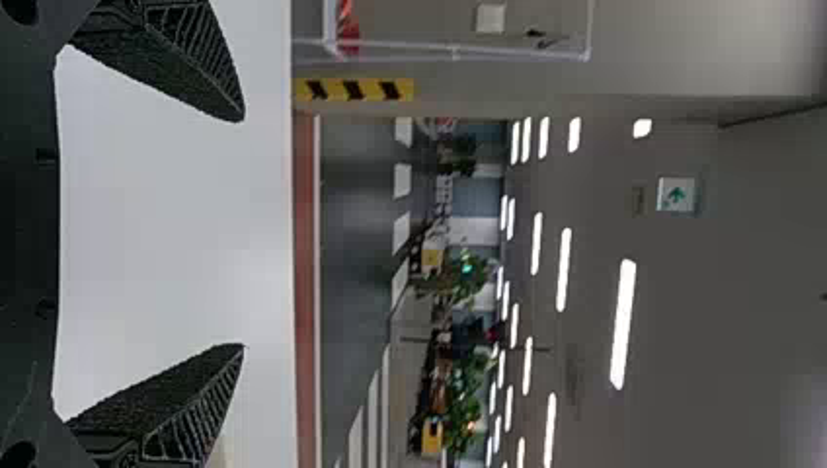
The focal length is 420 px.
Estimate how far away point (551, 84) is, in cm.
202.7
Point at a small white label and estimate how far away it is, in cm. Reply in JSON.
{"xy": [675, 188], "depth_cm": 290.6}
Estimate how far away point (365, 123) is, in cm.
463.8
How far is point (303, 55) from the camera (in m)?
2.121
